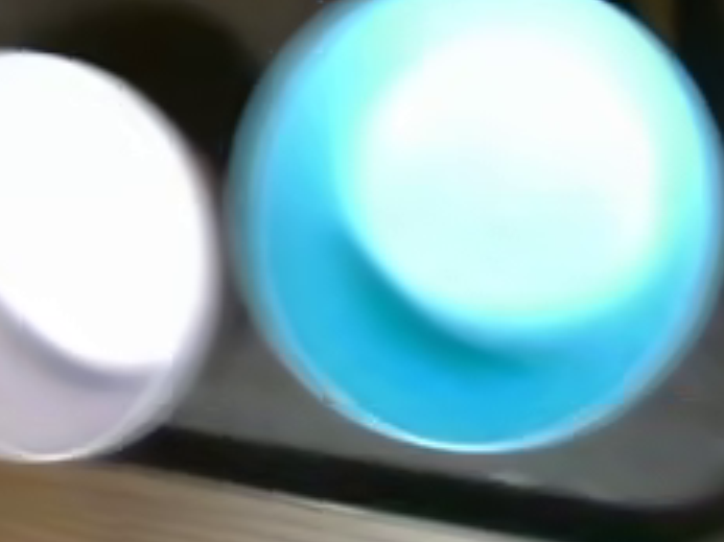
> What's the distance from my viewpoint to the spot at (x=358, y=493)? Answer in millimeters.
312 millimeters
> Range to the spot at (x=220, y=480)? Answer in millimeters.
325 millimeters
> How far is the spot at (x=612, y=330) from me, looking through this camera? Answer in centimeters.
27.6 centimeters
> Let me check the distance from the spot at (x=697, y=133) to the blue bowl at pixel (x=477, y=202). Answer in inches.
2.8 inches
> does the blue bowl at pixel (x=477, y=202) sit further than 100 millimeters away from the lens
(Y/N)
Y
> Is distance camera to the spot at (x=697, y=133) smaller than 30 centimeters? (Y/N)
Y
